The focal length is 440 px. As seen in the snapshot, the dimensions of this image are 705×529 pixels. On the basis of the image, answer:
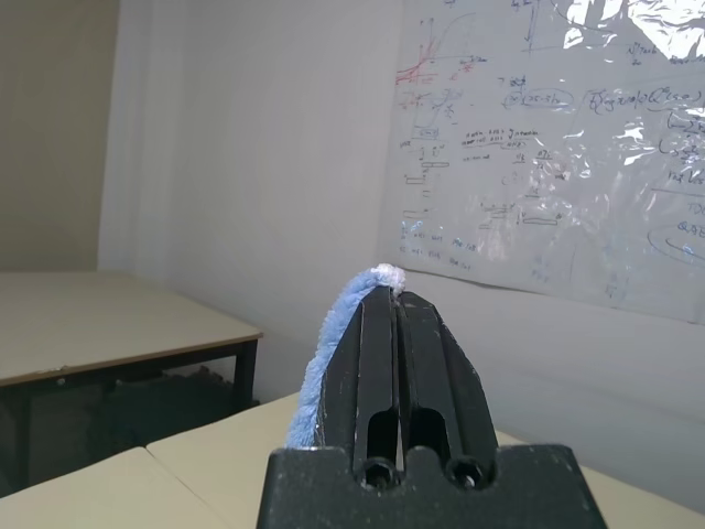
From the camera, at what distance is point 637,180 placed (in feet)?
3.044

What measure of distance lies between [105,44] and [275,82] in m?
0.931

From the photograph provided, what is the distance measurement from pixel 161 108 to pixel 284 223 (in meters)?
0.944

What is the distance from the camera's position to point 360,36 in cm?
132.9

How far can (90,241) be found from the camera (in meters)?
1.985

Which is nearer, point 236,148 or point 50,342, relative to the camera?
point 50,342

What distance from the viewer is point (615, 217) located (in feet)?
3.137

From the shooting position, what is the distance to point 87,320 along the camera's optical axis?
1.331 metres

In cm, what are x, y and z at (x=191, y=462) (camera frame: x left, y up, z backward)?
(25.7, -32.8, -71.8)

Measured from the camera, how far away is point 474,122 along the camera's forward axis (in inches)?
44.54

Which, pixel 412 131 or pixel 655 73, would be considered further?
pixel 412 131

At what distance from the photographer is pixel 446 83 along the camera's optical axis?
1.169 meters

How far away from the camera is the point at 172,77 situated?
1.928 meters

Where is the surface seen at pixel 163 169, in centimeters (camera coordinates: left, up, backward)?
(83.9, 43.7, -199.3)

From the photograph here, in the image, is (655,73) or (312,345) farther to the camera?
(312,345)

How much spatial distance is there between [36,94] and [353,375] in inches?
86.11

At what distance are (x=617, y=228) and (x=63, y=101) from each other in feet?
6.793
